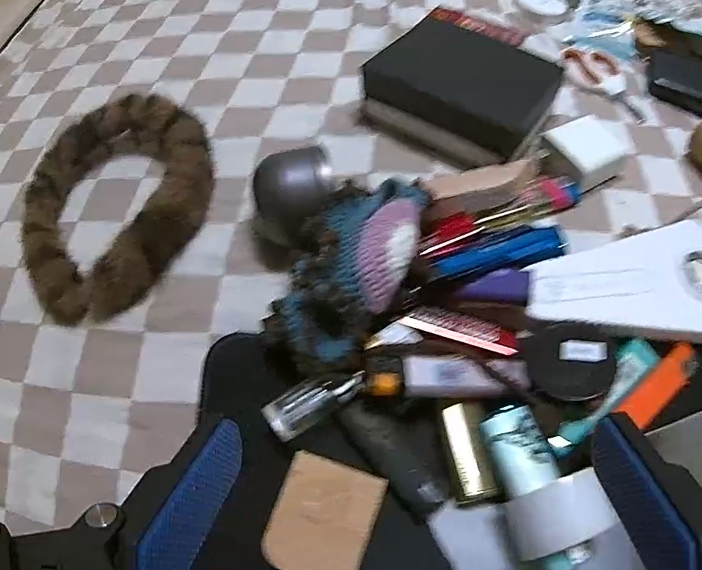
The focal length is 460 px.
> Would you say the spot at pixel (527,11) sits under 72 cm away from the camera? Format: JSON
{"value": true}
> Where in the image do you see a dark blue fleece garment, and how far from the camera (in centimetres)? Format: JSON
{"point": null, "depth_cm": null}
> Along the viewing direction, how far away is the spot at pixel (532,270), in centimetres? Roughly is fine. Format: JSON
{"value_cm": 22}
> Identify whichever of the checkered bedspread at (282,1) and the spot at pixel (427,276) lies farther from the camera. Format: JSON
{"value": "checkered bedspread at (282,1)"}
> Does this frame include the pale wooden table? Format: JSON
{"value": false}
